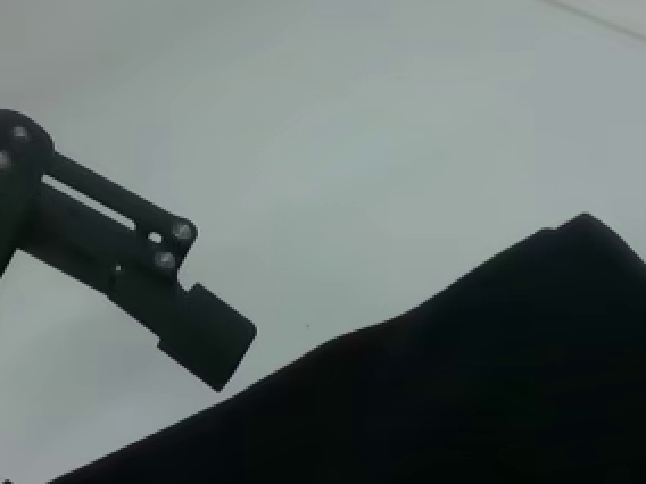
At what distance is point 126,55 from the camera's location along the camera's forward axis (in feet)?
2.066

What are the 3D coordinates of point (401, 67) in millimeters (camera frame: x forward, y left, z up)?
(561, -31, 70)

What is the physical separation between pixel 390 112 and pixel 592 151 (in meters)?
0.087

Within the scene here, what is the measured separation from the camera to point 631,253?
0.433m

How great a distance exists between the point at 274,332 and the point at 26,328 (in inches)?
3.68

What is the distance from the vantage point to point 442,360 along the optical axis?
412 mm

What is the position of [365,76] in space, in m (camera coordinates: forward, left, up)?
(0.563, -0.017, 0.067)

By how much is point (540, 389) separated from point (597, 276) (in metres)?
0.052

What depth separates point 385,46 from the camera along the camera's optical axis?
0.578 m

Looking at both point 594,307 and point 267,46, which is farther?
point 267,46

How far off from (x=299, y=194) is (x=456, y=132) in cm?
6.2

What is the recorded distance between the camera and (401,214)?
0.478 m

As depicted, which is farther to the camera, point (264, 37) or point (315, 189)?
point (264, 37)

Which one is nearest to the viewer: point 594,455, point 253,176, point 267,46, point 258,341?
point 594,455

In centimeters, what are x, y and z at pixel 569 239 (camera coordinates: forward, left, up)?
(44.5, -7.9, 0.1)

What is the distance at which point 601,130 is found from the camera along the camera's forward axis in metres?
0.493

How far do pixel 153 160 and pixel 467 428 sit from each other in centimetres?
21.3

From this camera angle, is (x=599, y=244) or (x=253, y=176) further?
(x=253, y=176)

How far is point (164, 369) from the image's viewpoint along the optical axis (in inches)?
17.28

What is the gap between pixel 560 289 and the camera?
42.6 centimetres

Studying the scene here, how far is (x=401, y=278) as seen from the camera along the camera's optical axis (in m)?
0.450

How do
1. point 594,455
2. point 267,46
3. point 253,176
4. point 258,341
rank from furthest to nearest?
point 267,46 > point 253,176 > point 258,341 > point 594,455

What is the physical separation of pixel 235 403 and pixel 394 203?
0.107 metres
